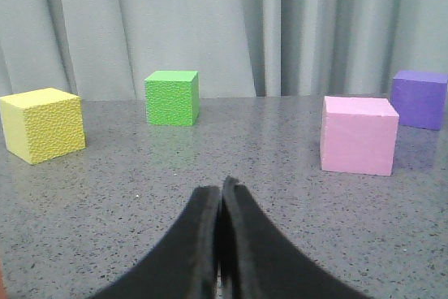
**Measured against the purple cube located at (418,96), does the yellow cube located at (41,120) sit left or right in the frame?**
Left

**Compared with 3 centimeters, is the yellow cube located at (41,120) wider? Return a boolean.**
True

